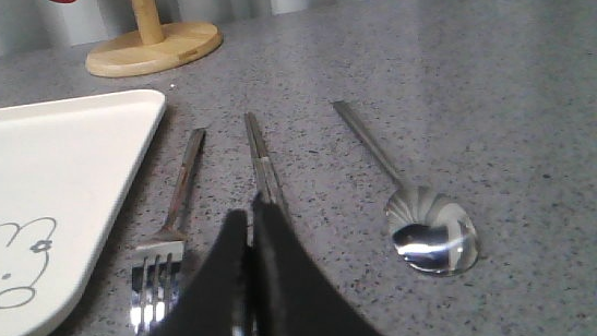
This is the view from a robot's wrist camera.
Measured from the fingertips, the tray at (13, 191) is 28.2 cm away.
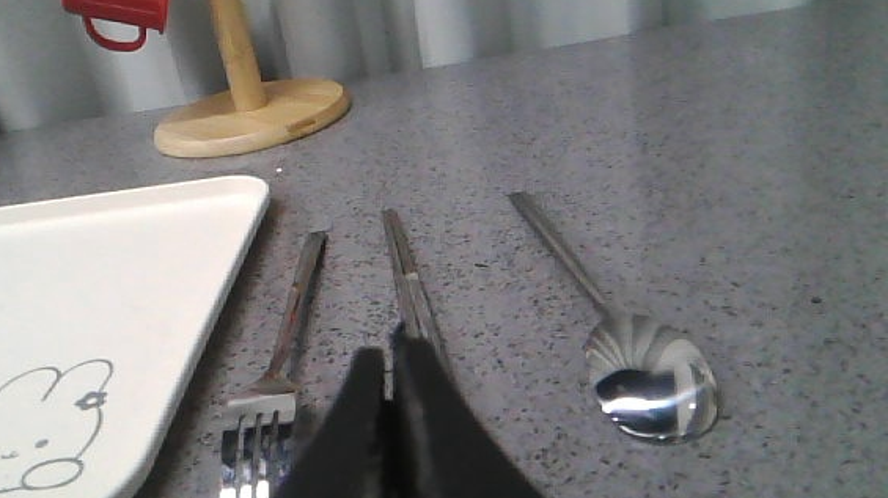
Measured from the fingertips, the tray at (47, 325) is 28.1 cm away.
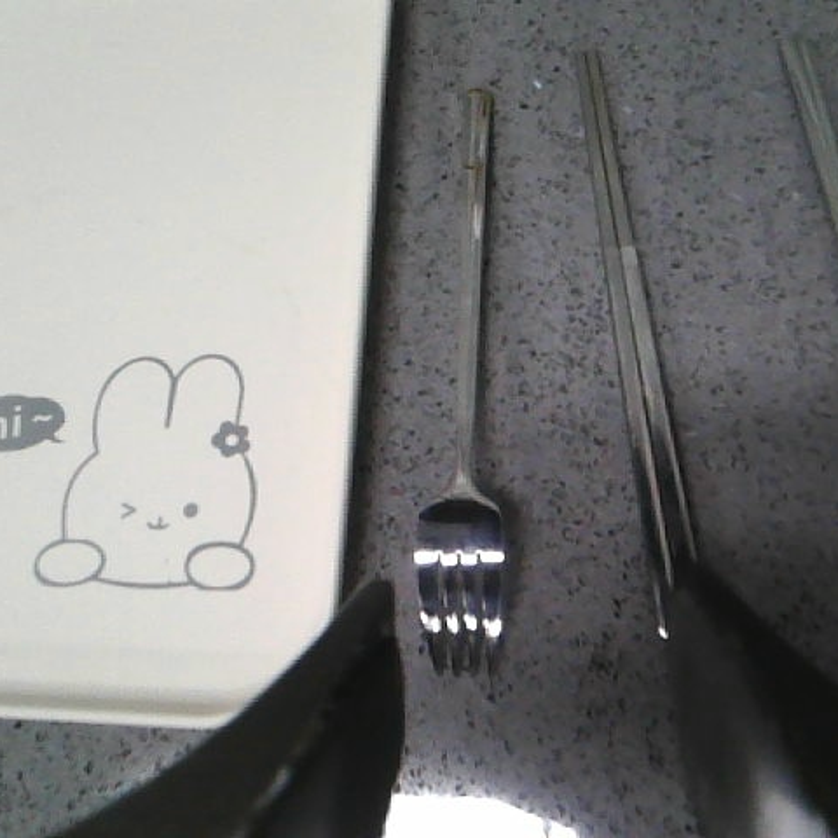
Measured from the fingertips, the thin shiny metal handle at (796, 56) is 23.4 cm away.
